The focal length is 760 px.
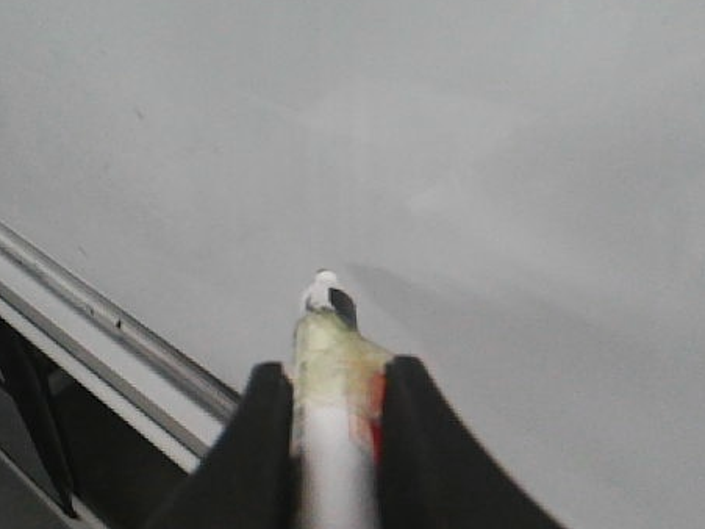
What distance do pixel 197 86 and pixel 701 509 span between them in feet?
0.601

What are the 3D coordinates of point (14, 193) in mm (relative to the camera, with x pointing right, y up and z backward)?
(-174, 37, -392)

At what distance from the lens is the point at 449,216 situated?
0.198 metres

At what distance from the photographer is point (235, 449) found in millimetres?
88

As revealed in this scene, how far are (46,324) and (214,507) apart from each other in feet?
1.372

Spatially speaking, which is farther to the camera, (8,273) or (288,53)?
(8,273)

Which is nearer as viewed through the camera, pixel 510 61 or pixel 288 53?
pixel 510 61

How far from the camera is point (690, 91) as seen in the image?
0.146 metres

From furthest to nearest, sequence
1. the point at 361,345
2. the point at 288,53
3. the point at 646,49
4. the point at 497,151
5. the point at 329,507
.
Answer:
the point at 288,53 > the point at 497,151 > the point at 646,49 > the point at 361,345 > the point at 329,507

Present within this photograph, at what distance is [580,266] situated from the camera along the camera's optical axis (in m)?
0.180

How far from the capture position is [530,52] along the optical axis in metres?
0.164

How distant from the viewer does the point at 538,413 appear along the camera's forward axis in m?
0.216

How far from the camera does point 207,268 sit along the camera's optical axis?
0.974 feet

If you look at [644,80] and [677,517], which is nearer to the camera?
[644,80]

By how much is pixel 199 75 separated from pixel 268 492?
0.180 meters

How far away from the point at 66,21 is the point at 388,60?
15.1 cm

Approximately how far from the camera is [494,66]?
0.557 ft

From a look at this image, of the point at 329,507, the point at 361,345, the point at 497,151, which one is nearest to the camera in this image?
the point at 329,507

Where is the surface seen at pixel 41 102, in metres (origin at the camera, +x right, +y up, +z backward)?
(-0.131, 0.068, -0.319)

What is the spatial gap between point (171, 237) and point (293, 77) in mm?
115

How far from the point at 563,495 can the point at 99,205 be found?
0.220 meters

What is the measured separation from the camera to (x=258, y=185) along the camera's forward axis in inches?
9.62

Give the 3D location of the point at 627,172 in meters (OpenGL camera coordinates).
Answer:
(0.058, 0.019, -0.161)
